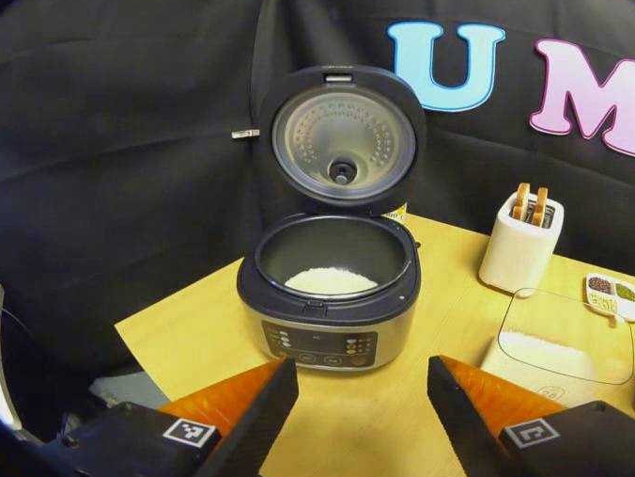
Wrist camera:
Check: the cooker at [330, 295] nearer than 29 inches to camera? Yes
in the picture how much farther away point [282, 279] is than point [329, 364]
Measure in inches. 5 inches
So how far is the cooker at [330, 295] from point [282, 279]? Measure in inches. 7 inches
